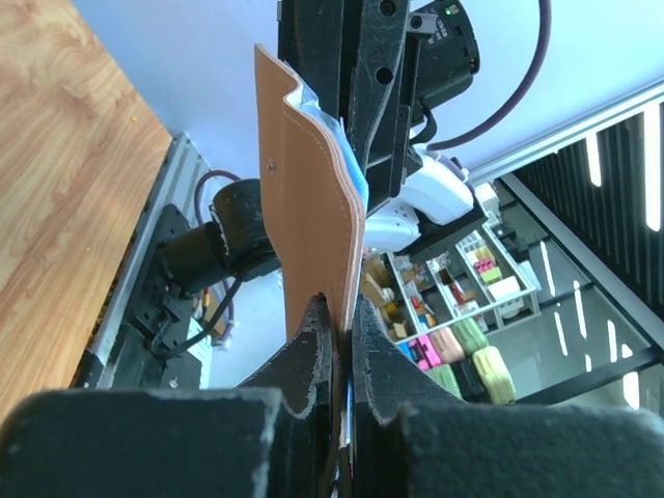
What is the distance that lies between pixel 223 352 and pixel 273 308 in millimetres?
224

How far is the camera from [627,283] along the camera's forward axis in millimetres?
4195

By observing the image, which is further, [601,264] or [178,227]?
[601,264]

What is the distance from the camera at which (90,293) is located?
362 millimetres

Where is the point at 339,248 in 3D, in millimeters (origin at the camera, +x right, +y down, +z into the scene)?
(2, 0, 121)

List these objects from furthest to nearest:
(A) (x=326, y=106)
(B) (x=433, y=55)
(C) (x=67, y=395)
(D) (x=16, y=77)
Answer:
(D) (x=16, y=77)
(B) (x=433, y=55)
(A) (x=326, y=106)
(C) (x=67, y=395)

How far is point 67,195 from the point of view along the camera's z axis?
0.387 metres

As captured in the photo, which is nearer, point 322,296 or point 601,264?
point 322,296

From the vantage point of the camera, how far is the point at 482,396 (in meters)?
3.990

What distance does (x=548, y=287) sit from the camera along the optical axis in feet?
14.992

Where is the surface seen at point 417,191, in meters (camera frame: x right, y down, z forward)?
(0.091, -0.061, 0.471)

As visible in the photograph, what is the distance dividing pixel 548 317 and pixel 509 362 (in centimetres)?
61.8

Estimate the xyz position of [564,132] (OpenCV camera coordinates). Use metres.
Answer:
(0.408, -0.204, 0.767)

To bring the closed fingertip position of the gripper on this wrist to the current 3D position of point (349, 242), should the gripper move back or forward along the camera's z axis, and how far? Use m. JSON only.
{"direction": "back", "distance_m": 0.034}

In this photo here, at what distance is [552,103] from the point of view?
74.7cm

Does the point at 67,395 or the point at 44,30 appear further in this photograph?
the point at 44,30

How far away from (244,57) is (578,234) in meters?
4.804

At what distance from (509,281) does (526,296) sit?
21.3 cm

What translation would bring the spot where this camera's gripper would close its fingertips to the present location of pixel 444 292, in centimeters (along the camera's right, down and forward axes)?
(120.8, 44.5, 462.4)

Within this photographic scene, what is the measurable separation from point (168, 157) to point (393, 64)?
50.5 cm

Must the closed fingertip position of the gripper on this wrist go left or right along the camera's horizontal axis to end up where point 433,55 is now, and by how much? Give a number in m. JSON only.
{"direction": "right", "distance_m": 0.062}

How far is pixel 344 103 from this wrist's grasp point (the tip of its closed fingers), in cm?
10.3

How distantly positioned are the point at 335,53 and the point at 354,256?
5.01 inches

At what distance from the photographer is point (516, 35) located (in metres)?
0.676

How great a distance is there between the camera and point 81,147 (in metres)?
0.436

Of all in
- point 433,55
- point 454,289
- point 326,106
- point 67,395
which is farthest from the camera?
point 454,289

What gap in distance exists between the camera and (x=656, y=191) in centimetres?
327.0
